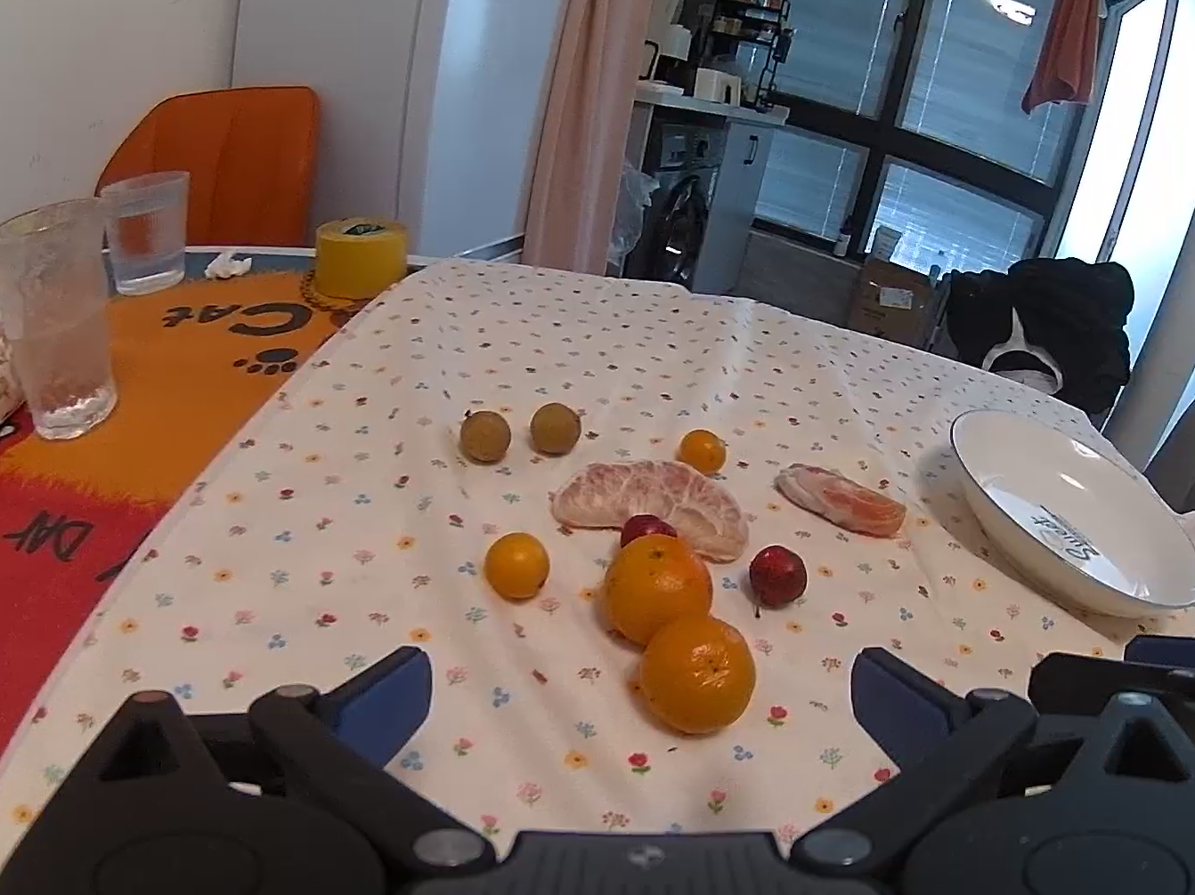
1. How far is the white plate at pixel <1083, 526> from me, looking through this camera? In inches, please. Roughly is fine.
Approx. 15 in
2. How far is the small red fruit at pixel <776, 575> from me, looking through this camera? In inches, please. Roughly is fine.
Approx. 11 in
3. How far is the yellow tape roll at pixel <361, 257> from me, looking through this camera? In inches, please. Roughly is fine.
Approx. 18 in
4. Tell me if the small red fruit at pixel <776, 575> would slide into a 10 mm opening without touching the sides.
No
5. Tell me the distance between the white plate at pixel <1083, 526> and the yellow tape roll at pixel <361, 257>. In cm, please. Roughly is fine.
Approx. 57 cm
